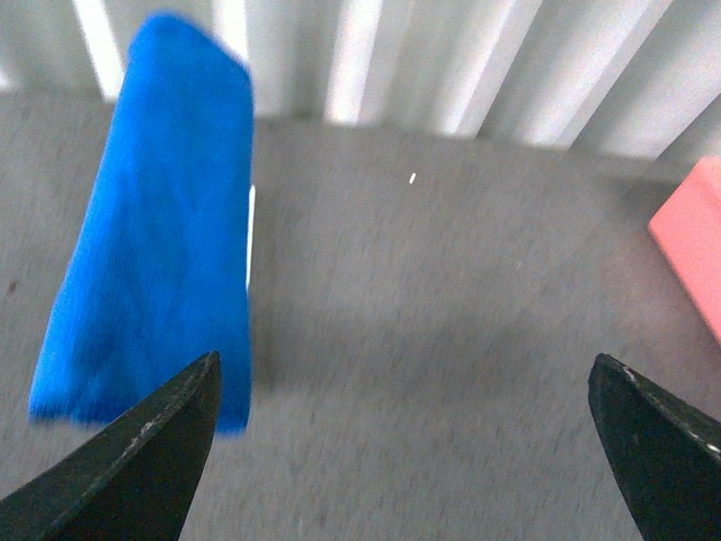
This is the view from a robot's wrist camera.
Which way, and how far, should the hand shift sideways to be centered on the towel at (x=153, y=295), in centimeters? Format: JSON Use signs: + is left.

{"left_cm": 12.6}

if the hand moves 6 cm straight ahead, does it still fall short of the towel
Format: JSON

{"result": true}

